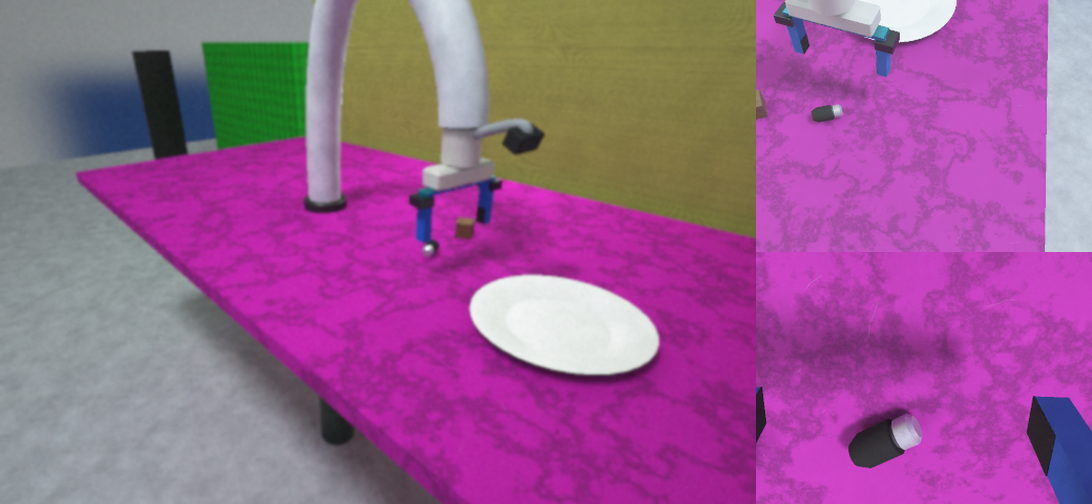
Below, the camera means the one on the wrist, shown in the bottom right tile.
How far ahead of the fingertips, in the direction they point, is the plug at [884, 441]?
4.4 centimetres
